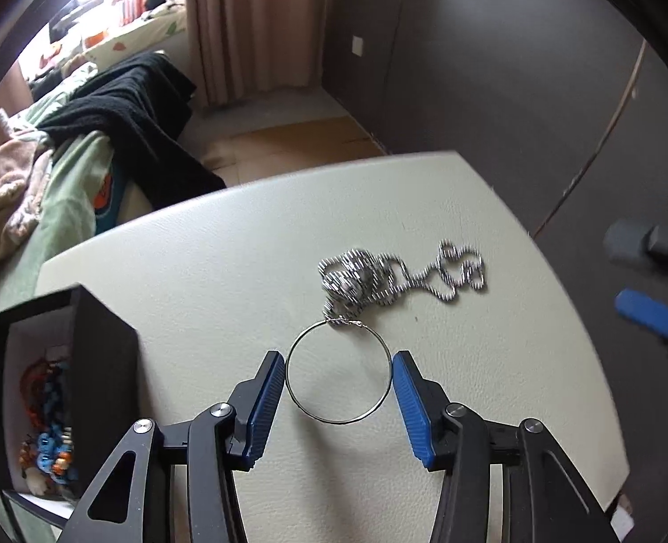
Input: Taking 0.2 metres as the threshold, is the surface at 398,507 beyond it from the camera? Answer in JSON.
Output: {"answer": false}
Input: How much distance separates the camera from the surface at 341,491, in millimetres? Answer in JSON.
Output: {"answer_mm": 96}
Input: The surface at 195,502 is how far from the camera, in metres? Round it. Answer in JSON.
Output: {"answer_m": 0.04}
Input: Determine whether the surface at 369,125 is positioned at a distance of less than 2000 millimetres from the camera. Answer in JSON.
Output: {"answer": true}
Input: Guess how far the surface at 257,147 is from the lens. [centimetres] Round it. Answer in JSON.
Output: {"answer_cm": 96}
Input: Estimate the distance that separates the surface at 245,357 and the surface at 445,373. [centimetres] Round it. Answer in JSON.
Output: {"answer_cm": 10}
